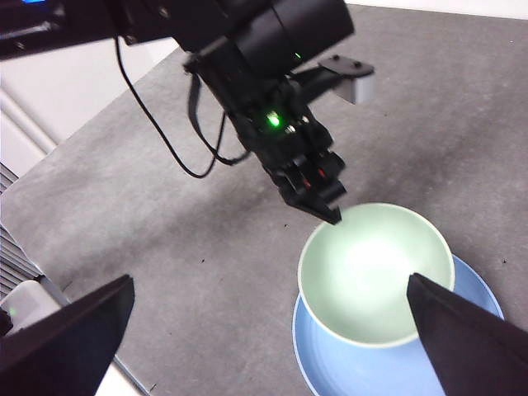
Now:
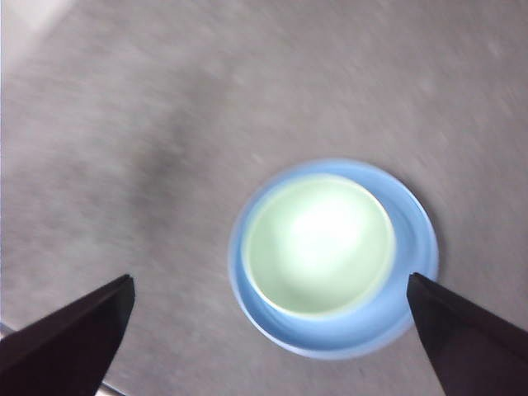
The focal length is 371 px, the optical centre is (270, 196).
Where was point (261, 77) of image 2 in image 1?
[357, 144]
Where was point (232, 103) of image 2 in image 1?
hidden
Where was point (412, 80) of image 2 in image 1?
[509, 182]
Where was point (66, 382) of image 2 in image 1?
on the gripper
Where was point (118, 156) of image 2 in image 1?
[210, 183]
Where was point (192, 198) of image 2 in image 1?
[268, 238]
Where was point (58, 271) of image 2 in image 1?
[131, 271]
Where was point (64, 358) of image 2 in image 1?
on the gripper
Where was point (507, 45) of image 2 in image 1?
out of view
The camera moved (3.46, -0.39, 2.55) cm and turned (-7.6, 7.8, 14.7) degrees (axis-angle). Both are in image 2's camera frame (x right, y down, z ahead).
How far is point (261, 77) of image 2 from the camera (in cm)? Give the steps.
Match in image 1: (357, 144)
Lens distortion: small
Corrected for the turn = (357, 144) rotated by (7.6, -7.8, -14.7) degrees = (285, 80)
Disparity in x = 285 - 261 = 24 px
Pixels from centre = 285 - 270 = 15 px
Depth = (focal length * move right - pixels from centre * move ahead) / disparity = (371 * 3.46 - 15 * 2.55) / 24 = (1283.66 - 38.25) / 24 = 1245.41 / 24 = 51.9 cm
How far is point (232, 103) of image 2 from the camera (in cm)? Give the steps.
Match in image 1: hidden, so can't triangulate
Depth ~ 51.9 cm
